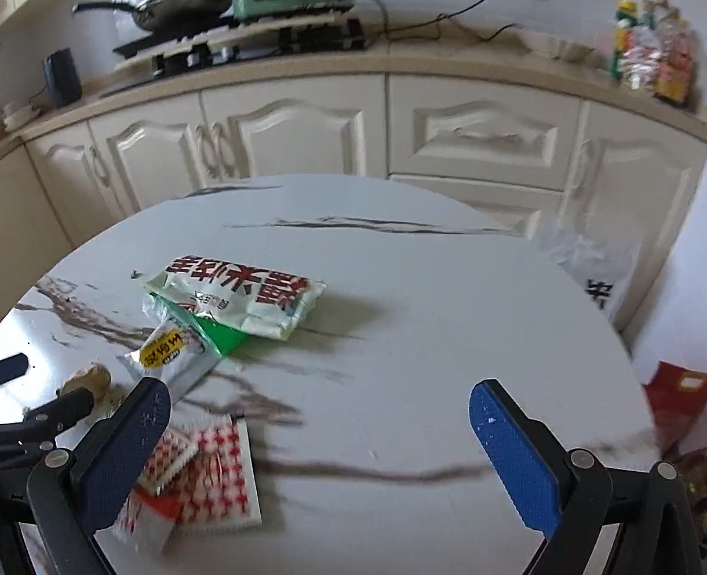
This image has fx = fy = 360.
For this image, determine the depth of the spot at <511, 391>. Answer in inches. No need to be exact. Roughly 8in from the viewpoint.
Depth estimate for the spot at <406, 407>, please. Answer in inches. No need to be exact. Looks like 8in.
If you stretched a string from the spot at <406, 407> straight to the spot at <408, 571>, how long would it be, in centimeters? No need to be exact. Approximately 9cm.
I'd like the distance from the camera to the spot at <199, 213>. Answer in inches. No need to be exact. It's about 14in away.
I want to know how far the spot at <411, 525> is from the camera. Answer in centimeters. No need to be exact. Roughly 14cm from the viewpoint.
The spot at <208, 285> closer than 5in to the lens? Nope
